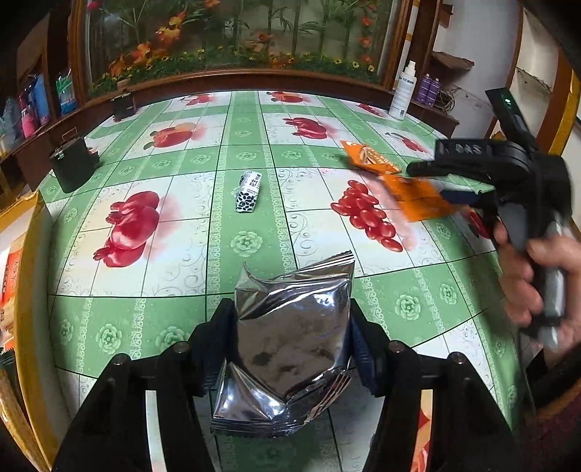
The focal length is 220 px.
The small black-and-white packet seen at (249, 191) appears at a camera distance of 16 cm.
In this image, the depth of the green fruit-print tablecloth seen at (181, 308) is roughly 12 cm.
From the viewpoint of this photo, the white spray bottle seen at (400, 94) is 42 cm away.
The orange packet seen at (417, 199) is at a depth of 23 cm.
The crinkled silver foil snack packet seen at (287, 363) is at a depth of 9 cm.
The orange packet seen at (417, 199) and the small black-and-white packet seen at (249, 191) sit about 19 cm from each other.
